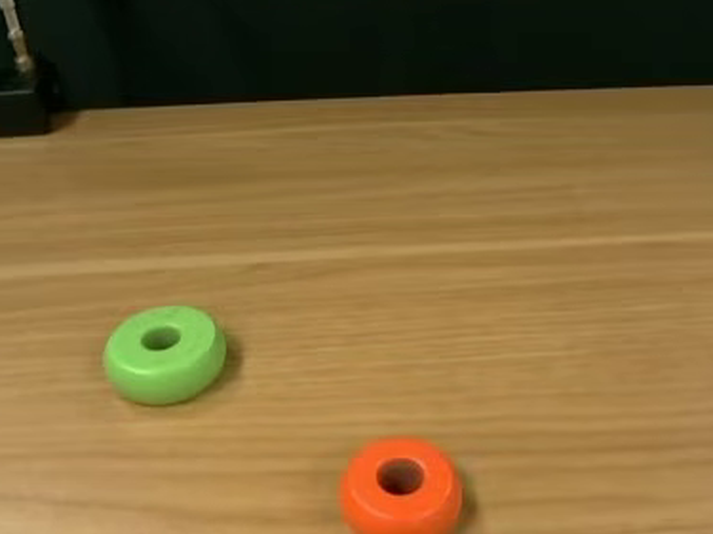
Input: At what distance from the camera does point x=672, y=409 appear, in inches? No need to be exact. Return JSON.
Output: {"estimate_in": 12}
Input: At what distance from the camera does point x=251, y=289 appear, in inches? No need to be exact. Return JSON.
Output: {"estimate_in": 15}
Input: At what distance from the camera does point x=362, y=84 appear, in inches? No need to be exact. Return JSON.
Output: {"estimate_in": 28}
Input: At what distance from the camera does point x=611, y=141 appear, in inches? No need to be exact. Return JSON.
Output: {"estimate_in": 21}
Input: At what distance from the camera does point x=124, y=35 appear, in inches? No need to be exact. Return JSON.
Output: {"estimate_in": 28}
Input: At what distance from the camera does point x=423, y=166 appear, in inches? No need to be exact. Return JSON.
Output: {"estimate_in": 20}
